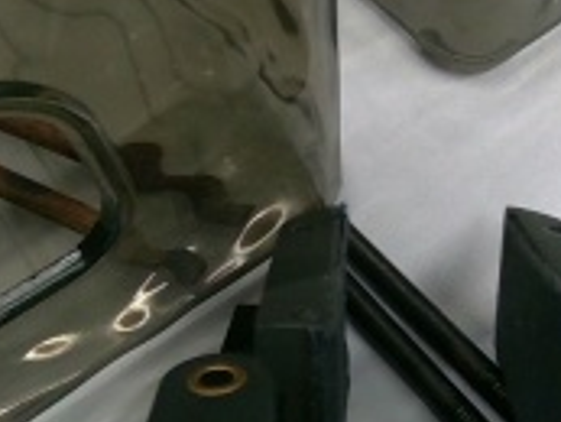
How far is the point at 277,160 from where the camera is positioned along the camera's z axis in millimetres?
97

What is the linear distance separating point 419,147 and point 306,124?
0.039 metres

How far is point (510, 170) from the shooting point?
12.2 centimetres

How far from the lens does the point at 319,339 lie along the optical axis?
72 mm

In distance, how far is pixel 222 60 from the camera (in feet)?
0.238

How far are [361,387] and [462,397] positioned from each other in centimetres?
1.6

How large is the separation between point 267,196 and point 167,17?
0.043 m

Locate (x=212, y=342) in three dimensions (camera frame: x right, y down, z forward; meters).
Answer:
(-0.010, 0.021, 0.114)

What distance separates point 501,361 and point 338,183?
1.57 inches

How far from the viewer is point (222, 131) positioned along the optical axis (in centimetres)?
8.3

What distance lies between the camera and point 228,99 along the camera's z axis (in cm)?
7.9

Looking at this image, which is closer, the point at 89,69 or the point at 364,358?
the point at 89,69

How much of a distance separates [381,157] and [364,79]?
0.017 m

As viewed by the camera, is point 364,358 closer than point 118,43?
No

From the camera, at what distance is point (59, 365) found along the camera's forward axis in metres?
0.103

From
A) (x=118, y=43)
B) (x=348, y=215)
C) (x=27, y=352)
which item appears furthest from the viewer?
(x=348, y=215)

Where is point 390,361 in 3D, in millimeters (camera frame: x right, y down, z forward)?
(18, 24, 110)

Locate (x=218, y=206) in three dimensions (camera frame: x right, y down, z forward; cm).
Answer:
(-0.8, -0.1, 9.6)

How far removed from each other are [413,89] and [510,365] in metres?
0.057

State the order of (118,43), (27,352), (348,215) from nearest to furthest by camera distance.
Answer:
(118,43), (27,352), (348,215)

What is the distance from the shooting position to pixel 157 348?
0.115m

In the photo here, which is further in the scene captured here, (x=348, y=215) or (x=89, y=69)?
(x=348, y=215)

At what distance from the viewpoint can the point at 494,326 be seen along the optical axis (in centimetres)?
10.9
